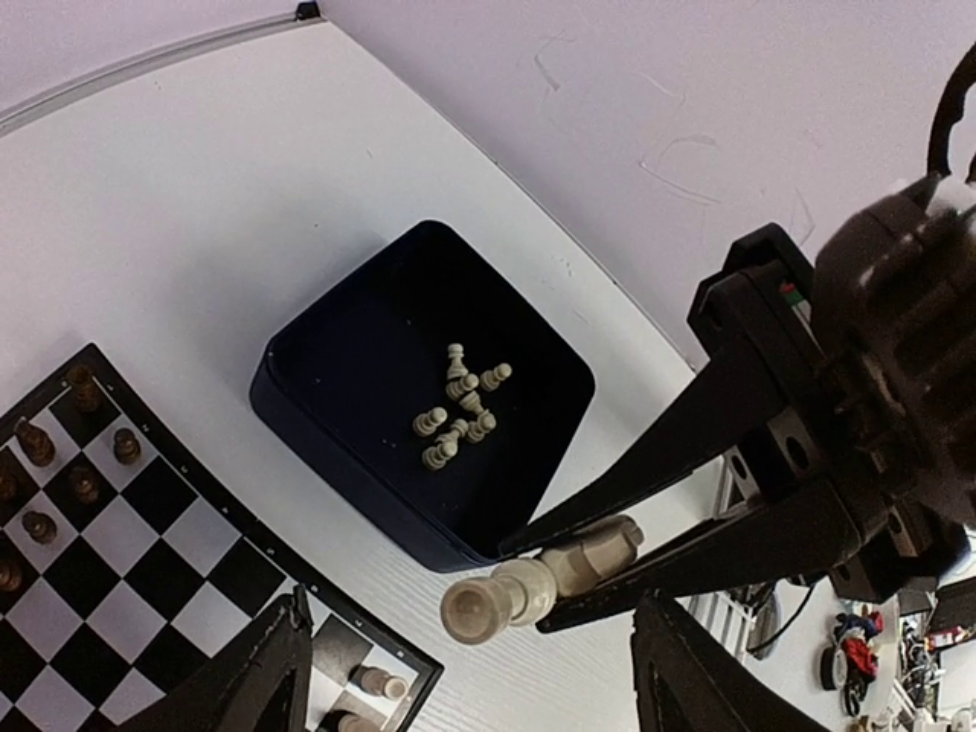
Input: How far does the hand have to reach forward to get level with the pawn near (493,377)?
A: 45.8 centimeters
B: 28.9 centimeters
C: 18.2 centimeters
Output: B
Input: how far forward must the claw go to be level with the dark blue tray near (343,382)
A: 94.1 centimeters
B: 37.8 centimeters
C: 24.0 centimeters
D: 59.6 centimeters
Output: C
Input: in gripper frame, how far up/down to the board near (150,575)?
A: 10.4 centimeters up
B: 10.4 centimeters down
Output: B
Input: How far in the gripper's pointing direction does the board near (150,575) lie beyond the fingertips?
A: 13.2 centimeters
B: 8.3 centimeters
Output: B
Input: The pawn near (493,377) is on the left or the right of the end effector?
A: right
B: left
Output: A
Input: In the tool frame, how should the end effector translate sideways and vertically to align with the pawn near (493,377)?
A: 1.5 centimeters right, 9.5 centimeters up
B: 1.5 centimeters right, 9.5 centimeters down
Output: B
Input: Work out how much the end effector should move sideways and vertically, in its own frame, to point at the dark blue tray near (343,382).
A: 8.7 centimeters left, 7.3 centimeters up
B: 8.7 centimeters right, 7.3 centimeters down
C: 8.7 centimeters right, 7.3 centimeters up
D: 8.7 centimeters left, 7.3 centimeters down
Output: D
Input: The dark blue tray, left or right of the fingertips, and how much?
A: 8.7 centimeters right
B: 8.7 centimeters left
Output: B
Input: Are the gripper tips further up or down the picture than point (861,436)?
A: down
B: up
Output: A
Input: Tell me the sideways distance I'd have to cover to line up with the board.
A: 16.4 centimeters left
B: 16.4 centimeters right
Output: A
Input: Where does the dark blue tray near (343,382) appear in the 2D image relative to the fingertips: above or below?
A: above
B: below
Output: A
